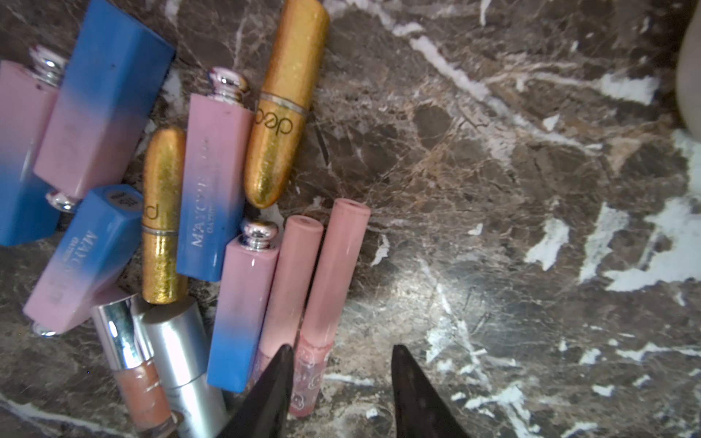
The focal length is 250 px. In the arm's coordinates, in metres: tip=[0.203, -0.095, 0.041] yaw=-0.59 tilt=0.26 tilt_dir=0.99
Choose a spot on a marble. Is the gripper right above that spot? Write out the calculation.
Marble: at (495, 122)
Where the gripper would land: (343, 321)
Offset right in the picture: about 0.066 m
Offset up in the picture: about 0.084 m
Picture right, in the arm's axes = (cos(yaw), sin(yaw)) = (cos(-0.59), sin(-0.59)) = (0.831, -0.556)
Picture up, in the arm's axes = (-sin(yaw), cos(yaw)) = (0.556, 0.831)
Move = offset right * picture right + offset up * picture up = 0.066 * (0.831, -0.556) + 0.084 * (0.556, 0.831) = (0.102, 0.033) m
Goal = tip + move = (0.203, -0.095) + (0.102, 0.033) = (0.305, -0.062) m
Length of the move = sqrt(0.102^2 + 0.033^2) = 0.107 m
Lined up (within 0.02 m)? 0.107 >= 0.02, so no
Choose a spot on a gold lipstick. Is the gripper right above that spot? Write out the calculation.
Gold lipstick: at (298, 49)
Where the gripper would land: (343, 321)
Offset right in the picture: about -0.016 m
Offset up in the picture: about 0.106 m
Picture right, in the arm's axes = (cos(yaw), sin(yaw)) = (cos(-0.59), sin(-0.59)) = (0.831, -0.556)
Picture up, in the arm's axes = (-sin(yaw), cos(yaw)) = (0.556, 0.831)
Move = offset right * picture right + offset up * picture up = -0.016 * (0.831, -0.556) + 0.106 * (0.556, 0.831) = (0.046, 0.097) m
Goal = tip + move = (0.203, -0.095) + (0.046, 0.097) = (0.249, 0.002) m
Length of the move = sqrt(0.046^2 + 0.097^2) = 0.107 m
Lined up (within 0.02 m)? 0.107 >= 0.02, so no
